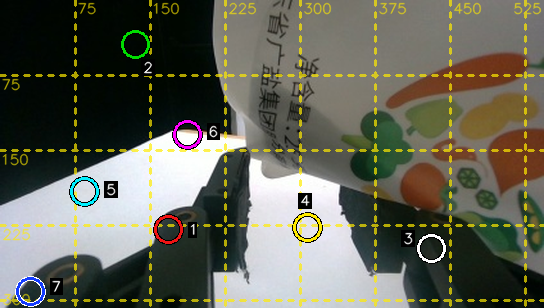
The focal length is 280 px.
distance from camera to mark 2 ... 46.4 inches
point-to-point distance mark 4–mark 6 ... 14.3 inches
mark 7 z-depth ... 2.0 inches
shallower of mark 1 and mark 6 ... mark 1
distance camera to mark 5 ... 14.1 inches
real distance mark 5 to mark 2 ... 40.3 inches
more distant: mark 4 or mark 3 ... mark 4
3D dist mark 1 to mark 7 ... 1.0 inches
